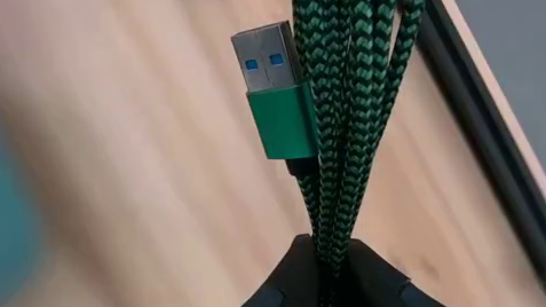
Q: In the real world, how wide is the green plug at x=273, y=92?
A: 14 millimetres
Q: what is distance of the green plug at x=273, y=92 to the camera
A: 165 millimetres B: 80 millimetres
A: B: 80 millimetres
Q: In the real world, how long is the green plug at x=273, y=92?
A: 41 millimetres B: 29 millimetres
A: B: 29 millimetres
